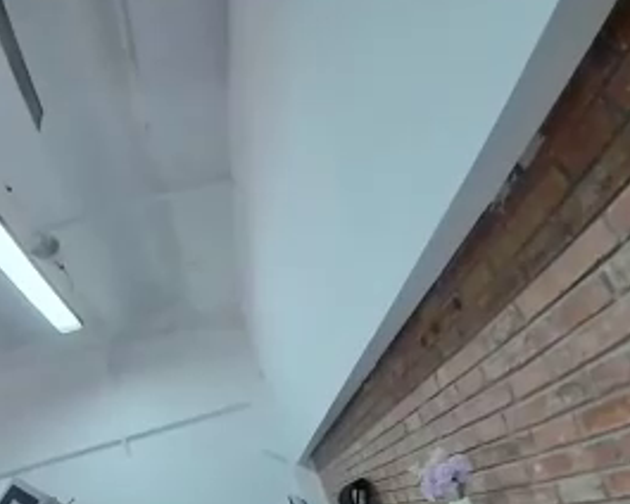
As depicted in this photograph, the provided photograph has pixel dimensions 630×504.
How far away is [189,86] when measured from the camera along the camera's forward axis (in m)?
2.029

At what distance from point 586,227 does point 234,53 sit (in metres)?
1.811

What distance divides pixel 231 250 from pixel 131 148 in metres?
1.234

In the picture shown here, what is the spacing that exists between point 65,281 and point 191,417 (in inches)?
65.52

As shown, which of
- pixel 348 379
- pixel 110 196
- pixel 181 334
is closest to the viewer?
pixel 348 379

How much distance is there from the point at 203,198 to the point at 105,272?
1.036 meters

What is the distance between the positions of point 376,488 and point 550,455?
1.176m

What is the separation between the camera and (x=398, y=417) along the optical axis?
1.177 meters

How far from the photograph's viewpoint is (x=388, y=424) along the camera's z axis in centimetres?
125.5

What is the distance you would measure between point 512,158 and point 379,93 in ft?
1.008

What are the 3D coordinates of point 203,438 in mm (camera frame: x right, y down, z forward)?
(-1055, 1672, 2903)

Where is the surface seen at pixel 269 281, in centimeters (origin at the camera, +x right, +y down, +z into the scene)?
(-26.2, 16.6, 210.5)

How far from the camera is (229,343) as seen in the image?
3627 millimetres

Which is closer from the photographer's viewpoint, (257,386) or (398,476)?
(398,476)

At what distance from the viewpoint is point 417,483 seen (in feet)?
3.543

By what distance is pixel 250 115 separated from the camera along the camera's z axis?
1.762m

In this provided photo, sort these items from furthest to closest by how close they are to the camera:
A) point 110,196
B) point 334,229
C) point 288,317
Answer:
point 110,196
point 288,317
point 334,229

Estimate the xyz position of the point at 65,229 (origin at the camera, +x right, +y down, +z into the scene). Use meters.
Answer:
(-1.731, -0.261, 2.309)

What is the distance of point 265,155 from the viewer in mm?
1665

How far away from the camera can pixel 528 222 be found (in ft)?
2.014

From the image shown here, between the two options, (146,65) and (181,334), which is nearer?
(146,65)

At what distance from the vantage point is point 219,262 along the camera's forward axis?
3.176m

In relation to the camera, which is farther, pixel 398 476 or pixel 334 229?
pixel 398 476
